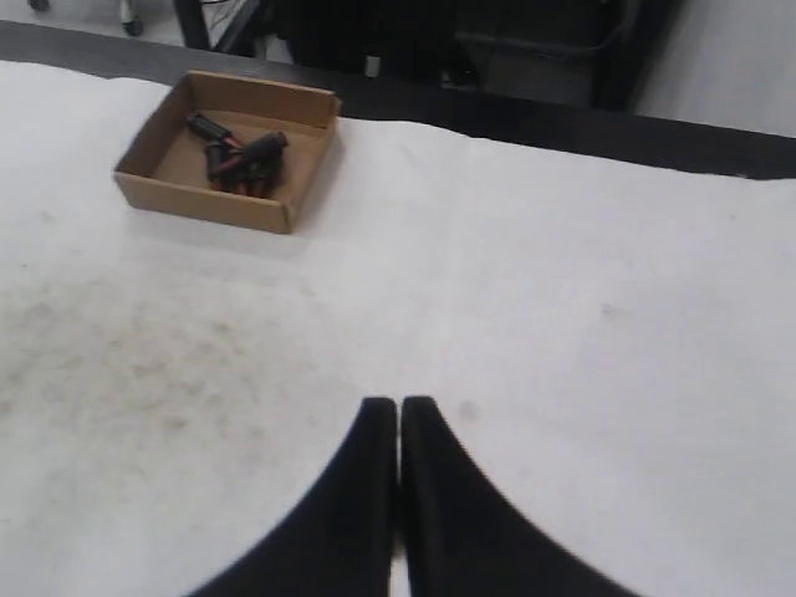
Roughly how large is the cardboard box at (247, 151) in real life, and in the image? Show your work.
Real span ≈ 17.0 cm
Edges: (139, 132), (318, 165)
Apparent span = √((318 − 139)² + (165 − 132)²) = 182 px
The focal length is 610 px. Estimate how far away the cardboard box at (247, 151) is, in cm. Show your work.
Distance from the camera = focal length × real span ÷ apparent span = 610 × 17.0 ÷ 182 = 57.0 cm
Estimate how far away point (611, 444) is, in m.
0.436
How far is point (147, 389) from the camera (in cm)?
45.0
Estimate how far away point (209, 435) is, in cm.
43.1
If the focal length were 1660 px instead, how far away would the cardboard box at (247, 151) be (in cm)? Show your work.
Distance from the camera = focal length × real span ÷ apparent span = 1660 × 17.0 ÷ 182 = 155.1 cm
